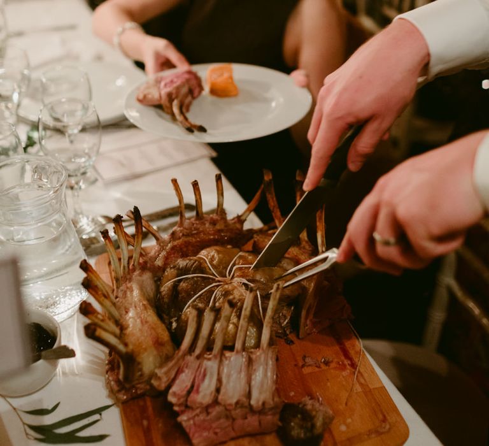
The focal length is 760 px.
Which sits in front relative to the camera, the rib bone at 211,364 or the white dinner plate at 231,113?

the rib bone

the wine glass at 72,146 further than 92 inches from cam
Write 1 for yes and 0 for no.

0

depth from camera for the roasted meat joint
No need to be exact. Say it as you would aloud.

thirty inches

